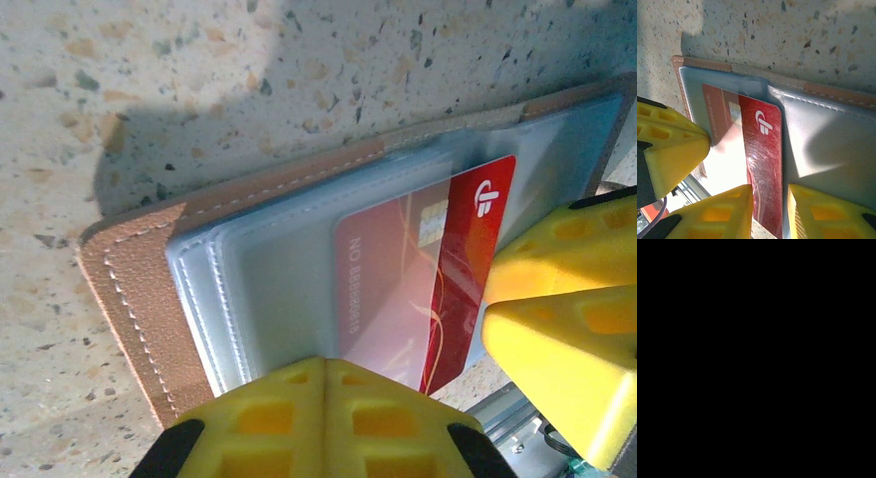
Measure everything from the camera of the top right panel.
aligned with the red credit card seen at [766, 149] within 0.4 inches? True or false? false
